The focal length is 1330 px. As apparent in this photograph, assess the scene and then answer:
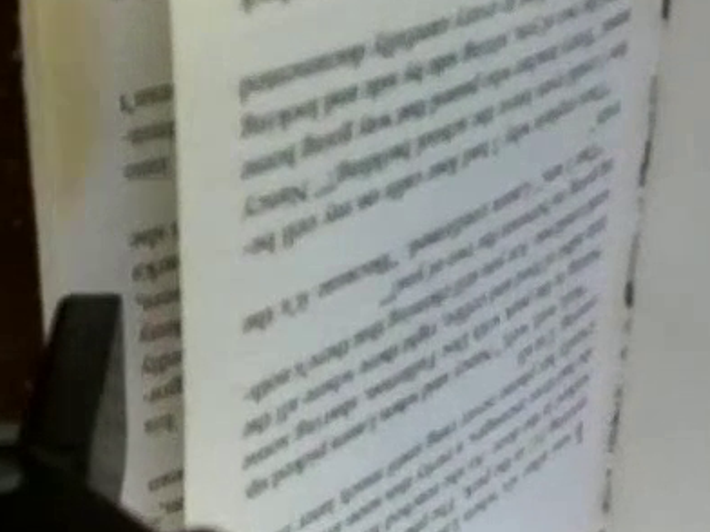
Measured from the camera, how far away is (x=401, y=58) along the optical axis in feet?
0.59

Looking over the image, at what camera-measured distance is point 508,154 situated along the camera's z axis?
201 mm

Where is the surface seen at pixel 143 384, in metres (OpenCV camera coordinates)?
(-0.028, 0.015, 0.174)

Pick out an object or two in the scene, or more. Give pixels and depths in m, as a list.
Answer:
- open book (412,147): 0.187 m

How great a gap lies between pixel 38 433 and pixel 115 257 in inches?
1.78

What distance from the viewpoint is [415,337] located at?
202 mm

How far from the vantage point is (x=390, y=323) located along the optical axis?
0.647 feet

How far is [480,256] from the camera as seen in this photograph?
20.6 centimetres

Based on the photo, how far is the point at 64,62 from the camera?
156mm

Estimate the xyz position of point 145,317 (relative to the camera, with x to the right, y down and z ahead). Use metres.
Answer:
(-0.027, 0.007, 0.171)

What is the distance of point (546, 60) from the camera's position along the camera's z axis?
200mm

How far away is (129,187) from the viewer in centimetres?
16.4
